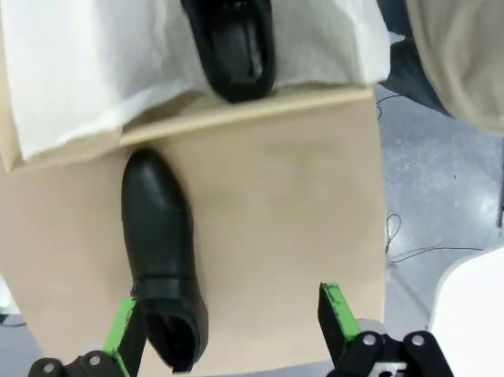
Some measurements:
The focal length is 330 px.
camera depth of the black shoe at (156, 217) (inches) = 14
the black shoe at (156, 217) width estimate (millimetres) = 75
